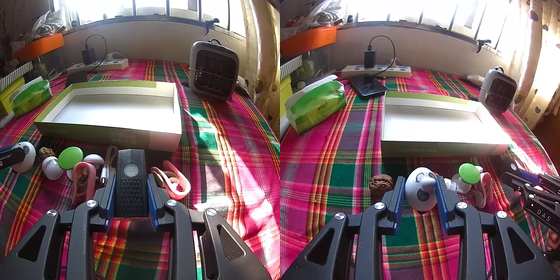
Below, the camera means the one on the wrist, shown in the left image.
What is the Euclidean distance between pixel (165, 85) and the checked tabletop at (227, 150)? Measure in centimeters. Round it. 17
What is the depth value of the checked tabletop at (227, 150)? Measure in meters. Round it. 0.17
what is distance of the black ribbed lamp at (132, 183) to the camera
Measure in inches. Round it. 4
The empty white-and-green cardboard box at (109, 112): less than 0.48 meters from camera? yes
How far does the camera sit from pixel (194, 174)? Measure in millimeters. 152
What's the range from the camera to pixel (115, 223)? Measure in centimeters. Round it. 11
